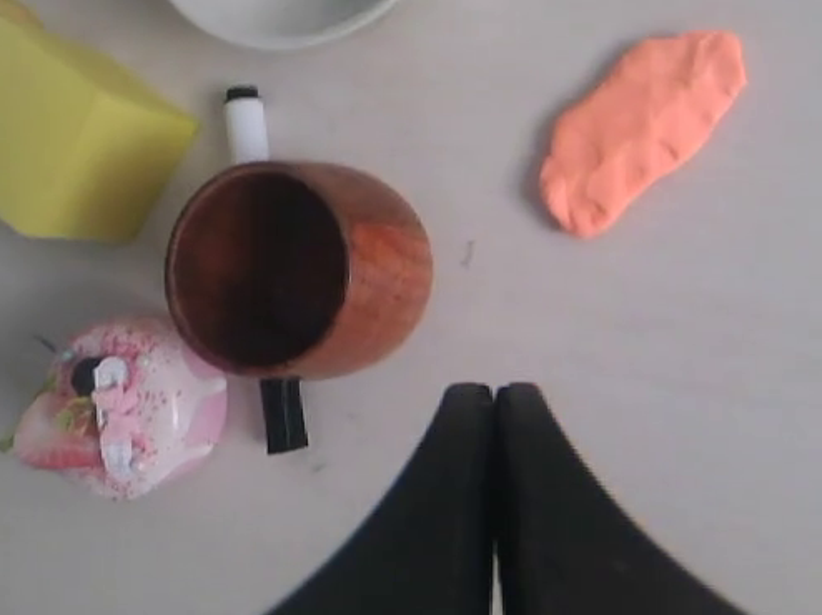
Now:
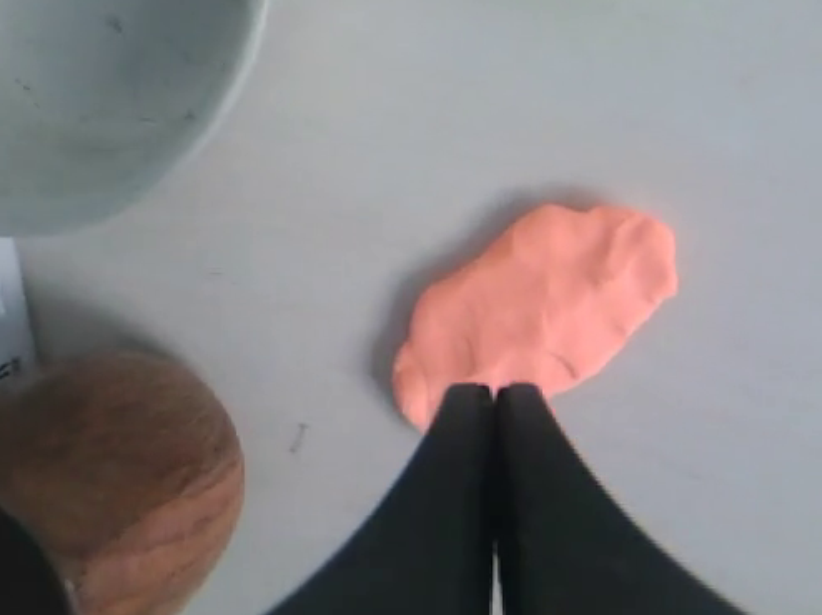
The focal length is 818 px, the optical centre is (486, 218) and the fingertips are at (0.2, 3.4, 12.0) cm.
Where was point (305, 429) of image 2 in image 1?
[473, 245]
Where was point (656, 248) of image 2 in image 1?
[728, 52]
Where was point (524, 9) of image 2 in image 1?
out of view
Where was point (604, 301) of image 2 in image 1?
[694, 97]
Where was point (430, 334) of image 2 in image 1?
[566, 146]
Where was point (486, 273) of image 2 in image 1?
[604, 92]
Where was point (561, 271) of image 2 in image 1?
[660, 80]
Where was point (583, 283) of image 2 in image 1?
[677, 85]
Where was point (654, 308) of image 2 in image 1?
[732, 99]
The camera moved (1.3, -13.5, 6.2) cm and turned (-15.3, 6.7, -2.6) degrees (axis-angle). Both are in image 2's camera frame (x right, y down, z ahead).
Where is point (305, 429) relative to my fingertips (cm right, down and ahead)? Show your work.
In image 1: (473, 245)
Lens distortion: small
Corrected for the turn = (473, 245) rotated by (15.3, -6.7, 2.6) degrees = (378, 19)
Shift in y = 19 - 429 = -410 px
Pixels from centre = 19 - 218 = -199 px
Depth = (focal length * move down - pixels from centre * move ahead) / shift = (818 * (-13.5) - (-199) * 6.2) / (-410) = (-11043 - (-1233.8)) / (-410) = -9809.2 / (-410) = 23.9 cm
Right of the camera = (x - centre x) * depth / focal length = (305 - 486) * 23.9 / 818 = -5.3 cm
Down from the camera = (y - centre y) * depth / focal length = (429 - 218) * 23.9 / 818 = 6.2 cm
From the fingertips = (right, down, depth) - fingertips = (-5.3, 6.2, 23.9) - (0.2, 3.4, 12.0) = (-5.5, 2.8, 11.9) cm
If I closed now, would that point be between the fingertips? no
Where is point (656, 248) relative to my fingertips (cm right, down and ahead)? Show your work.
In image 1: (728, 52)
Lens distortion: small
Corrected for the turn = (728, 52) rotated by (15.3, -6.7, 2.6) degrees = (657, -176)
Shift in y = -176 - 248 = -424 px
Pixels from centre = -176 - 218 = -394 px
Depth = (focal length * move down - pixels from centre * move ahead) / shift = (818 * (-13.5) - (-394) * 6.2) / (-424) = (-11043 - (-2442.8)) / (-424) = -8600.2 / (-424) = 20.3 cm
Right of the camera = (x - centre x) * depth / focal length = (656 - 486) * 20.3 / 818 = 4.2 cm
Down from the camera = (y - centre y) * depth / focal length = (248 - 218) * 20.3 / 818 = 0.7 cm
From the fingertips = (right, down, depth) - fingertips = (4.2, 0.7, 20.3) - (0.2, 3.4, 12.0) = (4.0, -2.7, 8.3) cm
If I closed now, would that point be between the fingertips? no
